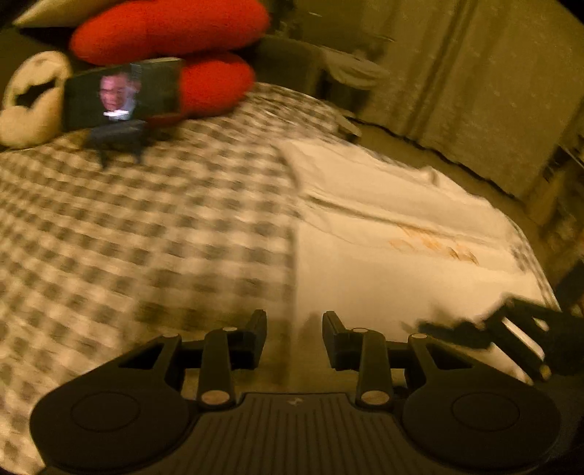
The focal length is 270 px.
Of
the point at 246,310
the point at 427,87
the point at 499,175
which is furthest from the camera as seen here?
the point at 499,175

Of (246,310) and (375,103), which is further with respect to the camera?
(375,103)

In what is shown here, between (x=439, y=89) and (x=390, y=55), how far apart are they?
427 mm

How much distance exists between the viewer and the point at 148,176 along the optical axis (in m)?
0.284

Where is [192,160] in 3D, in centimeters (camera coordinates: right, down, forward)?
(-12.7, -11.6, 30.9)

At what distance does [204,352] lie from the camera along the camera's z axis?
0.267ft

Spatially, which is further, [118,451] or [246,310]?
[246,310]

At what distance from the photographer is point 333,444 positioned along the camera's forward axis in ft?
0.146

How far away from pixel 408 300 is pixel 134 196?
30.7 cm

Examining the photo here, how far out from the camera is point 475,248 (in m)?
0.339

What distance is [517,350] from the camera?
4.58 inches

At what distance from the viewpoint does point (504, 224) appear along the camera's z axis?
354 mm

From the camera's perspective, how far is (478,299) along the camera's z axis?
0.266 meters

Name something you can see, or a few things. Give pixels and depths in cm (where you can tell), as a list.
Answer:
- checked bedspread (145,227): 23.1 cm
- white garment (383,240): 29.2 cm
- small stand (116,135): 25.5 cm
- cream plush (33,98)

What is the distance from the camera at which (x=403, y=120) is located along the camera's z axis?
67.64 inches

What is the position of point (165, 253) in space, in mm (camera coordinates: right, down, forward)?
(-109, 0, 213)

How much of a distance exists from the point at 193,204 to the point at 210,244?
5.9 centimetres

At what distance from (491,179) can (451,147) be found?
21.58 inches
